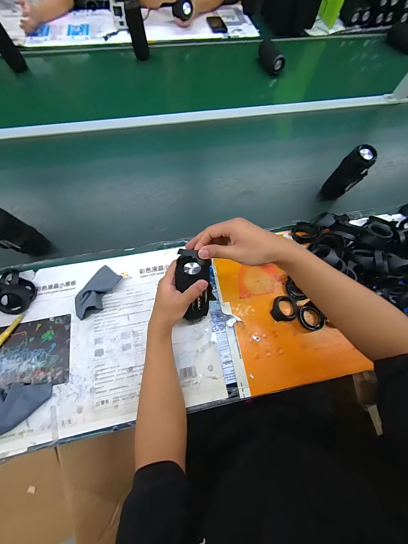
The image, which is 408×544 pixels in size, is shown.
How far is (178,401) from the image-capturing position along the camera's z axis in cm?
39.0

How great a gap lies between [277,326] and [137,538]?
41.8 centimetres

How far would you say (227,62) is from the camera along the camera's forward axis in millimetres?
1046

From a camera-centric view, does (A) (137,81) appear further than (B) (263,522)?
Yes

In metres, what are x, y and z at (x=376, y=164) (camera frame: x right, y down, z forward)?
(0.618, -0.383, 0.739)

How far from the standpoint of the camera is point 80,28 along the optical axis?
100.1 centimetres

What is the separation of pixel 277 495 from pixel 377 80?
196.7 cm

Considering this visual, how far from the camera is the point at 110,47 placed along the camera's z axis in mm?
987

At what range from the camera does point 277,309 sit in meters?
0.501

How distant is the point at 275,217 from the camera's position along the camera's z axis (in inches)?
27.23

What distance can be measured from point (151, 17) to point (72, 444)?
1.852 meters

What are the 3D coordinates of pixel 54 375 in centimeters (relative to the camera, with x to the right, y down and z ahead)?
(-31.6, 22.1, 43.8)

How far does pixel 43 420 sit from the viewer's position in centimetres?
40.7

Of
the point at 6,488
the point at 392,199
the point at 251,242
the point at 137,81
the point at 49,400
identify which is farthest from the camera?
the point at 137,81

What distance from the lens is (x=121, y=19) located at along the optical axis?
3.207 ft

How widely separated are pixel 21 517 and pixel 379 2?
2.360 m

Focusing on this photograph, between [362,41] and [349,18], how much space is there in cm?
14.6

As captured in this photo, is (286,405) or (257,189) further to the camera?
(257,189)

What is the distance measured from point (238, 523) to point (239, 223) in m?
0.517

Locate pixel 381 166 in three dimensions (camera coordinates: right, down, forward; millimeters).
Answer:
(613, -365, 714)

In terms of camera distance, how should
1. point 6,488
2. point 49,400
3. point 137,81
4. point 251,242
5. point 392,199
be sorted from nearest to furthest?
point 251,242 → point 49,400 → point 6,488 → point 392,199 → point 137,81

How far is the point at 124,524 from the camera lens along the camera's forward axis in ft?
0.982
